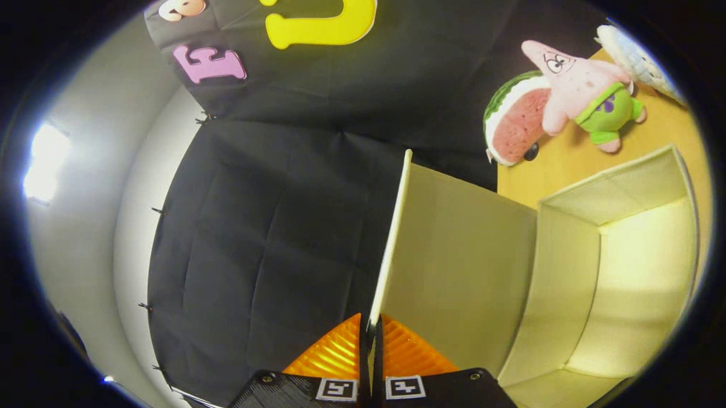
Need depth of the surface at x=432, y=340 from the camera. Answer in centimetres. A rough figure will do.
roughly 14 centimetres
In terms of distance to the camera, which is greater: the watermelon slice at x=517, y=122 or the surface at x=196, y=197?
the surface at x=196, y=197
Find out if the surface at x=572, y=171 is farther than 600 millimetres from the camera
nope
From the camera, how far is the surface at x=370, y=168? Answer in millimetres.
roughly 884 millimetres
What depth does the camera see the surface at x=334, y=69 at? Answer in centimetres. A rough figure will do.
roughly 58 centimetres
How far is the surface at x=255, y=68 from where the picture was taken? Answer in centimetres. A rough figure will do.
roughly 61 centimetres
